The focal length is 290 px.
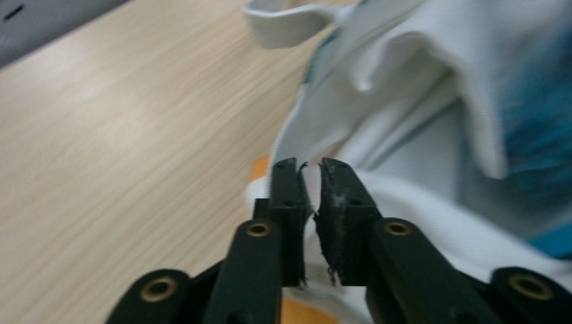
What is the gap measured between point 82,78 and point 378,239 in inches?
12.09

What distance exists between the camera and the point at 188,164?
0.21 meters

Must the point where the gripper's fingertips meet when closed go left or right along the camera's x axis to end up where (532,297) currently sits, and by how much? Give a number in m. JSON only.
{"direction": "right", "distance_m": 0.037}

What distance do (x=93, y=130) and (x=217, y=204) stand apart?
0.13m

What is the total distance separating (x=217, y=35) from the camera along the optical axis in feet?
0.93

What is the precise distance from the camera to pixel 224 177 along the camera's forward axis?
0.655 ft

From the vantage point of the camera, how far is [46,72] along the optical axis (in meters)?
0.28

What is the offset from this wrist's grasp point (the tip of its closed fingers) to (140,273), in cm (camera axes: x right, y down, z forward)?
(-9.4, 5.7, 5.6)

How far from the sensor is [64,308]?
0.16m

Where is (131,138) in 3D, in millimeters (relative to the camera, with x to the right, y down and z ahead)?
(-120, -19, 226)

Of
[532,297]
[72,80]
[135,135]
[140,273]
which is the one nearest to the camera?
[532,297]

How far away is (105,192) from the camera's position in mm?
202

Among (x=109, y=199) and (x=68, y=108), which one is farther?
(x=68, y=108)

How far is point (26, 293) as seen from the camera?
0.558 feet

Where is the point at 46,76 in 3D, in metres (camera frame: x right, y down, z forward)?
(-0.229, -0.082, 0.278)

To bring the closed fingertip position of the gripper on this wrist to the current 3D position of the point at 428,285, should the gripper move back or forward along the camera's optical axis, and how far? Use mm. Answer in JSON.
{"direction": "back", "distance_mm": 60}

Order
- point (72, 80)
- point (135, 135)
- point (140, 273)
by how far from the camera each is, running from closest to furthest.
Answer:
point (140, 273)
point (135, 135)
point (72, 80)

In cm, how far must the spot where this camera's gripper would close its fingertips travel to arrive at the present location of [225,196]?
9.3

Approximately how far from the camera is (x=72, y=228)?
189 mm

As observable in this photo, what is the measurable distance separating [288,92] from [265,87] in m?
0.02

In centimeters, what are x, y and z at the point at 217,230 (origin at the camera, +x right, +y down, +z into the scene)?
(-4.2, 4.2, 18.0)

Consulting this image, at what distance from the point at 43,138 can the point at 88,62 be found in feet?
0.30

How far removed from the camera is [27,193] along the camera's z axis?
0.21 metres

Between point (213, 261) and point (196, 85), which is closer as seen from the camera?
point (213, 261)

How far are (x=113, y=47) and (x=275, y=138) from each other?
0.680 ft

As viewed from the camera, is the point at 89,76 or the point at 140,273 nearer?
the point at 140,273
